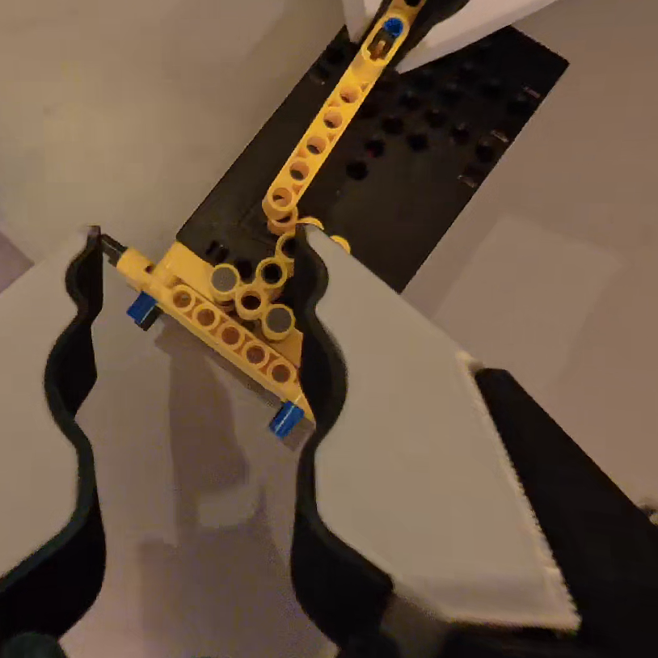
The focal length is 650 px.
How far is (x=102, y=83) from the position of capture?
200 mm

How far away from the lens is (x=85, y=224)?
7.71 inches

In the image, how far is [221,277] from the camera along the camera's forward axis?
16.5 cm

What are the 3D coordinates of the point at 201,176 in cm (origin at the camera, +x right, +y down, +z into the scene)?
(-4.2, -4.9, 20.1)

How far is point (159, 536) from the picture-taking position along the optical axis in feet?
0.625

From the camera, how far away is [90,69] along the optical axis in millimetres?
200

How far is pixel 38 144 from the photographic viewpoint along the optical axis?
0.196 metres

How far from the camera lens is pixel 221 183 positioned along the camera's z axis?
171 mm

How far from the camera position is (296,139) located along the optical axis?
17.6 cm

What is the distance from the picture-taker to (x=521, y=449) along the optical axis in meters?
0.088

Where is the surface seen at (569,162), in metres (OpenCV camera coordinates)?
(0.070, -0.052, 0.214)
